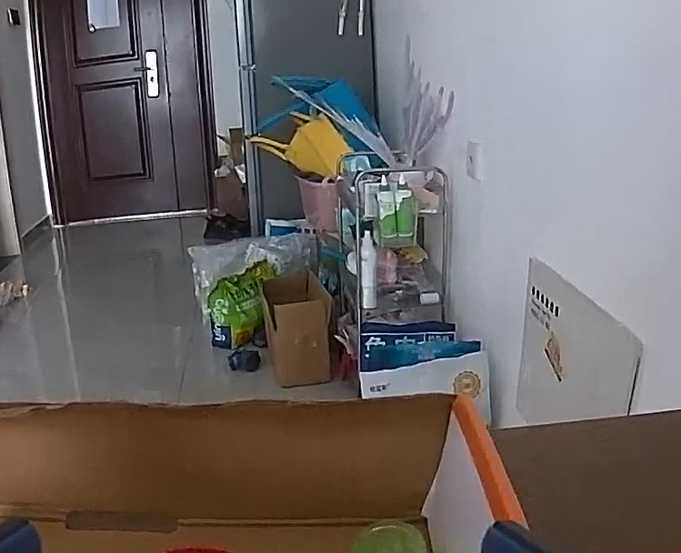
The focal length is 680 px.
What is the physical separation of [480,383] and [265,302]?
86.2 cm

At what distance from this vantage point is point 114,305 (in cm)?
294.6

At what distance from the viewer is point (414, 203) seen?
1.742 meters

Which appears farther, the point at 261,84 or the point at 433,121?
the point at 261,84

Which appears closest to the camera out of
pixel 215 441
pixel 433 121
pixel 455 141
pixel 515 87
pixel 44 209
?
pixel 215 441

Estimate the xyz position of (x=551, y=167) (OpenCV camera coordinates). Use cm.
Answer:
(40.0, -21.1, 123.3)

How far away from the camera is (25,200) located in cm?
396.8

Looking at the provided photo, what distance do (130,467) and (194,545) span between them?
0.159ft

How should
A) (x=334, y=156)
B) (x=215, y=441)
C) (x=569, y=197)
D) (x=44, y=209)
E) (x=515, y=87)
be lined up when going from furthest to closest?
(x=44, y=209) → (x=334, y=156) → (x=515, y=87) → (x=569, y=197) → (x=215, y=441)

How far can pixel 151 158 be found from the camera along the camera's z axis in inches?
174.94

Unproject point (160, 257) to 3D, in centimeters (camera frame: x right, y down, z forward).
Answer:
(-96.7, -11.1, 357.9)

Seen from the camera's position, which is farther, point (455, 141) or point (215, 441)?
point (455, 141)

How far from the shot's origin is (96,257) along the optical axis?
3.664m

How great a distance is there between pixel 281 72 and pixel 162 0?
6.392 feet

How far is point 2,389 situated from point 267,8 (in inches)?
71.90

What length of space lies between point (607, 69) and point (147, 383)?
5.819 ft

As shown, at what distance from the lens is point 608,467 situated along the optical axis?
1.183ft

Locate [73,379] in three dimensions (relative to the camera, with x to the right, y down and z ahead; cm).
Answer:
(-94.6, 35.5, 225.4)

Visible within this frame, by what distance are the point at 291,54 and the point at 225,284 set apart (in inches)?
40.77

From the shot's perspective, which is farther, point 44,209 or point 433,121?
point 44,209

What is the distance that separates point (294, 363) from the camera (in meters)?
2.110

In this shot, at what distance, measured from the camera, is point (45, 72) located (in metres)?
4.139

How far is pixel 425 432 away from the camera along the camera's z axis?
300 mm
